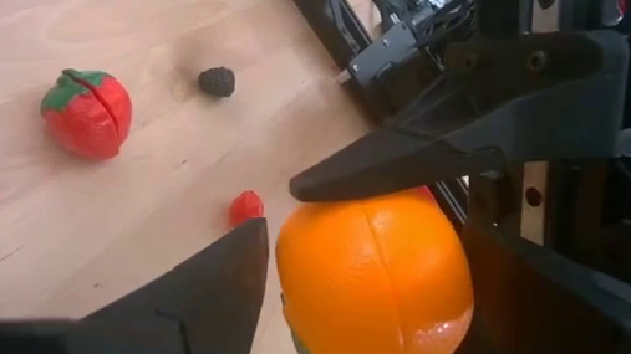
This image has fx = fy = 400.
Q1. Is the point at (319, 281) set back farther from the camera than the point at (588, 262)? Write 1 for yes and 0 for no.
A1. 0

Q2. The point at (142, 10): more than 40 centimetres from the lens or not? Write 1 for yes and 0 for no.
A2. 0

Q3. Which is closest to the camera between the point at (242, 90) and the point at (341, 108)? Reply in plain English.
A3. From the camera's viewpoint, the closer of the point at (242, 90) and the point at (341, 108) is the point at (242, 90).

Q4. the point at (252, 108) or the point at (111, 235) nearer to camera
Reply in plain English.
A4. For the point at (252, 108) versus the point at (111, 235), closer to the camera is the point at (111, 235).

